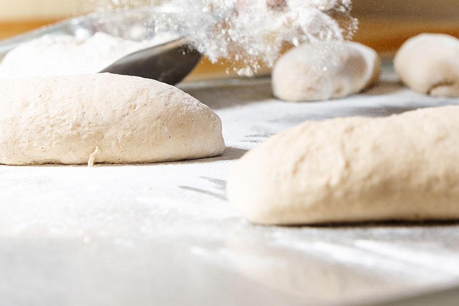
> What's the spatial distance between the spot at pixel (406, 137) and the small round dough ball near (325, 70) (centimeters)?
approx. 37.3 cm
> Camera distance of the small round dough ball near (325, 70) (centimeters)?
approx. 108.4 cm
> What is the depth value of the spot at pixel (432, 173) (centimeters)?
approx. 70.2 cm
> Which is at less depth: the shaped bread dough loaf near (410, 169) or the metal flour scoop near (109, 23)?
the shaped bread dough loaf
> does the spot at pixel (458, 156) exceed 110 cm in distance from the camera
no
